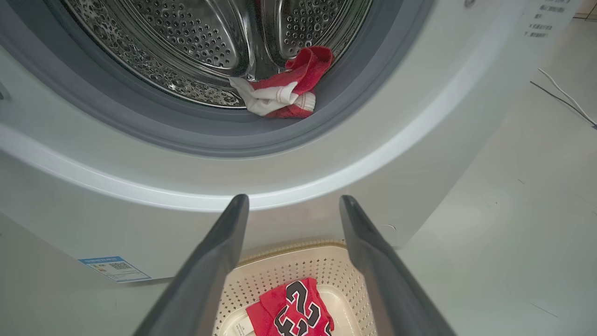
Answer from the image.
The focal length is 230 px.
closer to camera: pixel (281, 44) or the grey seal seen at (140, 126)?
The grey seal seen at (140, 126)
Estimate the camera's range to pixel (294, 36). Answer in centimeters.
47.0 cm
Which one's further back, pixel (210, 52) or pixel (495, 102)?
Pixel (210, 52)
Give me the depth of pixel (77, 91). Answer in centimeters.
17.4 cm
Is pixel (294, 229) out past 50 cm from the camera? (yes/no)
No
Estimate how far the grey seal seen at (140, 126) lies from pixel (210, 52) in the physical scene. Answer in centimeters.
33.6 cm
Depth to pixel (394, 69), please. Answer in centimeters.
20.0 cm
